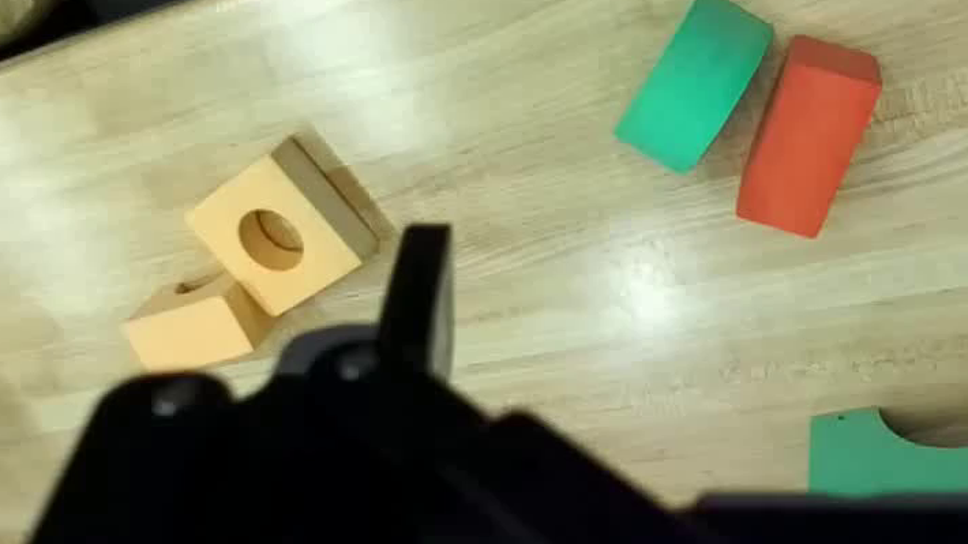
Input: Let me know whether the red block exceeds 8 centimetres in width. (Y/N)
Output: N
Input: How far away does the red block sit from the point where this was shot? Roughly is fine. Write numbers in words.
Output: forty-one centimetres
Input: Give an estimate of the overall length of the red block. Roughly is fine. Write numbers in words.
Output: eight centimetres
